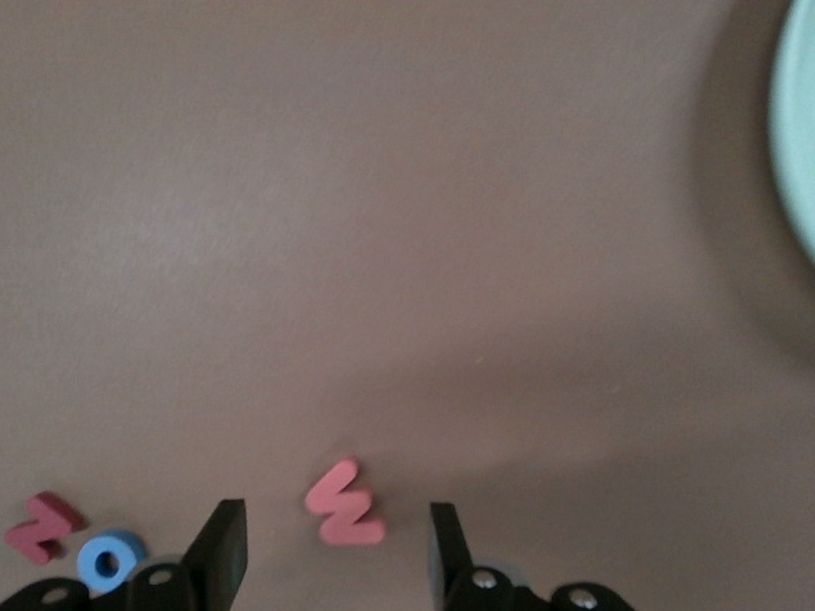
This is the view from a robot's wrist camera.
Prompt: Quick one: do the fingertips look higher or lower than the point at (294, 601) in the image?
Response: higher

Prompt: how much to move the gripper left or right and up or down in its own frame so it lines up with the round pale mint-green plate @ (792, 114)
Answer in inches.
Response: right: 6.2 in, then up: 5.3 in

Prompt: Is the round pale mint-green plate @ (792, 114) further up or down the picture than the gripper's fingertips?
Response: up

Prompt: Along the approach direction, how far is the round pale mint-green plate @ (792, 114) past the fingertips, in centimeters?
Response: 3.8 cm

